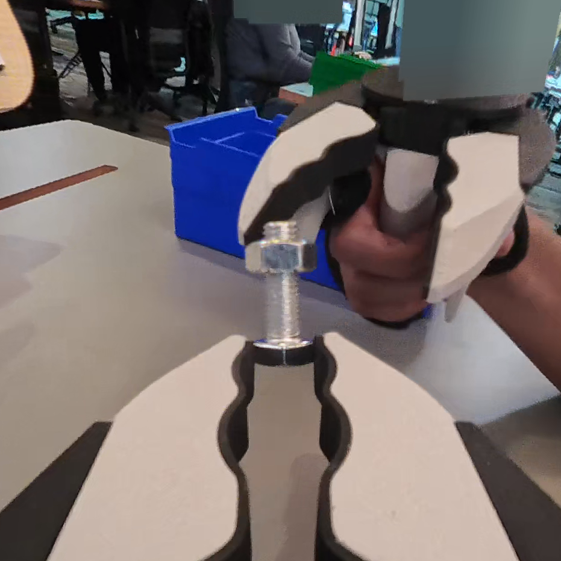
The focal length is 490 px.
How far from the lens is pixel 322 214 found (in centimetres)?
22.8

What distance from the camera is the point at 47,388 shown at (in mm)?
287

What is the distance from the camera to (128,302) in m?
0.389

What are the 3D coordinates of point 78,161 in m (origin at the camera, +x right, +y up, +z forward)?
(-0.254, 0.135, 0.665)

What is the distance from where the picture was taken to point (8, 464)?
0.232m

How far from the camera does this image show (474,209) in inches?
6.37

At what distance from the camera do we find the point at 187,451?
0.083 m

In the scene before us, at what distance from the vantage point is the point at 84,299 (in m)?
0.380

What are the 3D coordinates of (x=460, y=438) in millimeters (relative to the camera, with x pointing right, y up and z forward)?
(34, -30, 85)

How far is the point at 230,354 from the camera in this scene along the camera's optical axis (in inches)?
4.48

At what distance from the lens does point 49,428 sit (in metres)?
0.258
